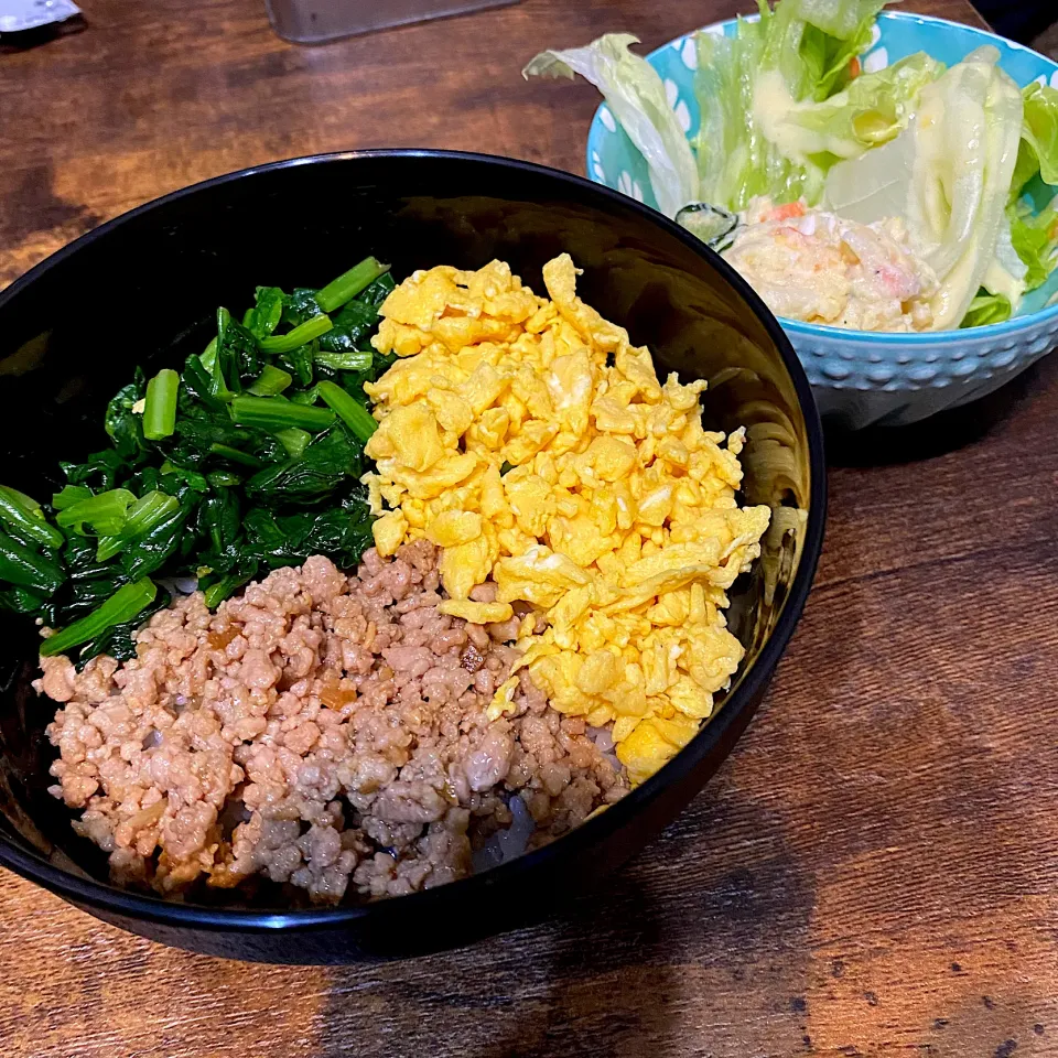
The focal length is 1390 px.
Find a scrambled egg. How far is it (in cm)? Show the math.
Pixel: (563, 497)
Endpoints: (422, 272), (700, 722)
Size in the image = sqrt((700 - 422)^2 + (722 - 272)^2) = 529 px
Actual size ≈ 10.5 cm
Distance = focal length * actual size / size in the image = 1390 * 10.5 / 529 = 27.6 cm
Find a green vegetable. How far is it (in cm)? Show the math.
Pixel: (208, 470)
Endpoints: (30, 615), (393, 284)
Size in the image = sqrt((393 - 30)^2 + (615 - 284)^2) = 491 px
Actual size ≈ 10.1 cm
Distance = focal length * actual size / size in the image = 1390 * 10.1 / 491 = 28.6 cm
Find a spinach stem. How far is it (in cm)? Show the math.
Pixel: (104, 616)
Endpoints: (42, 654), (155, 585)
Size in the image = sqrt((155 - 42)^2 + (654 - 585)^2) = 132 px
Actual size ≈ 2.6 cm
Distance = focal length * actual size / size in the image = 1390 * 2.6 / 132 = 27.4 cm
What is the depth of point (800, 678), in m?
0.291
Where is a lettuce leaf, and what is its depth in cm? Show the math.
Pixel: (946, 181)
Endpoints: (935, 328), (968, 55)
Size in the image = sqrt((968 - 935)^2 + (328 - 55)^2) = 275 px
Actual size ≈ 6.3 cm
Distance = focal length * actual size / size in the image = 1390 * 6.3 / 275 = 31.8 cm
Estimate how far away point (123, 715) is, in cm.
25.9
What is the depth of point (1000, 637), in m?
0.295
